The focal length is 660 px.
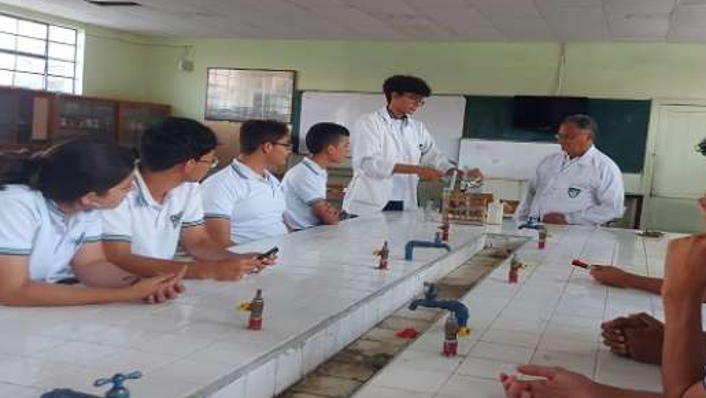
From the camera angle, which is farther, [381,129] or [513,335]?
[381,129]

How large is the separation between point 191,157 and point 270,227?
985 mm

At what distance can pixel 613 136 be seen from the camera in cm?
800

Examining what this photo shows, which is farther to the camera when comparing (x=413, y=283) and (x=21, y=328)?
(x=413, y=283)

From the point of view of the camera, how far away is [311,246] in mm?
2787

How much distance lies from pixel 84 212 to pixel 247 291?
1.73ft

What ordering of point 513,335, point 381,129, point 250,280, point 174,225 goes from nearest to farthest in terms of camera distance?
point 513,335 < point 250,280 < point 174,225 < point 381,129

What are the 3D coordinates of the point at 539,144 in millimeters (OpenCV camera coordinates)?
(2379, -689, 8287)

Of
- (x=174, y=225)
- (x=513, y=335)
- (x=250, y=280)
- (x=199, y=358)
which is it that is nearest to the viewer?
(x=199, y=358)

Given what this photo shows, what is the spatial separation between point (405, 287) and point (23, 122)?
25.2ft

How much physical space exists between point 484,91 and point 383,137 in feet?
15.6

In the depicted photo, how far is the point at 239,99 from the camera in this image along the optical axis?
9.95 m

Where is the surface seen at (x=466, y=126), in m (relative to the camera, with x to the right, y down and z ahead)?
(1.51, -0.96, 8.69)

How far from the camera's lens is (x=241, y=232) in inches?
126

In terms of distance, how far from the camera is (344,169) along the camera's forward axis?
359 inches

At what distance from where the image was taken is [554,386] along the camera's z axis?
3.98ft

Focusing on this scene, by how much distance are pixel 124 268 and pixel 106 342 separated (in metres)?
0.73

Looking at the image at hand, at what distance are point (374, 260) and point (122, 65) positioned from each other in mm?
8652

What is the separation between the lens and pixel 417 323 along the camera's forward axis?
6.98ft

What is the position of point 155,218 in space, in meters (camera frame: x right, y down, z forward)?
(-0.69, 0.07, 2.39)

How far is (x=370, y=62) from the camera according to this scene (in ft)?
29.9

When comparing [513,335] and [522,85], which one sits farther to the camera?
[522,85]

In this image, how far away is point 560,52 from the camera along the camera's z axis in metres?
8.13
